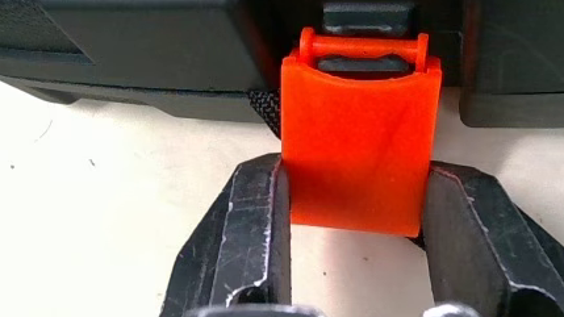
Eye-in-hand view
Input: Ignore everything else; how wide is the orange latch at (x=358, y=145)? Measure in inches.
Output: 1.1
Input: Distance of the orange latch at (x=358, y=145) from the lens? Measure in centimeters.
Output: 9.7
